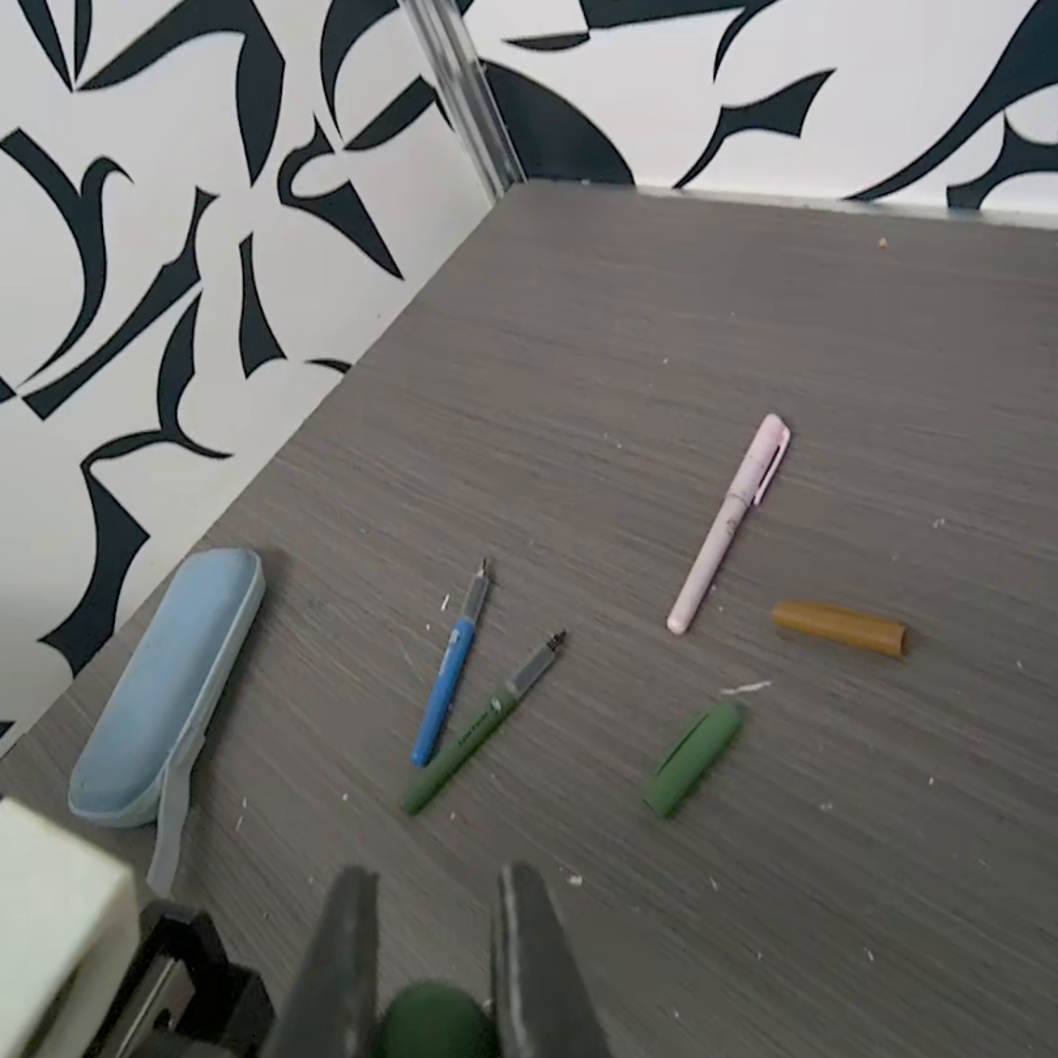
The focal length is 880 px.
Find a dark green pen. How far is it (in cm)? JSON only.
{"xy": [432, 779], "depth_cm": 45.9}
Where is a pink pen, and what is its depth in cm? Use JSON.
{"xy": [772, 436], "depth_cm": 50.1}
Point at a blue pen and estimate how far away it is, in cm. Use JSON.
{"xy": [459, 643], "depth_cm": 50.5}
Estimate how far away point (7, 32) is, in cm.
59.9
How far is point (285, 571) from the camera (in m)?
0.626
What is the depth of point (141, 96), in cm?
66.7
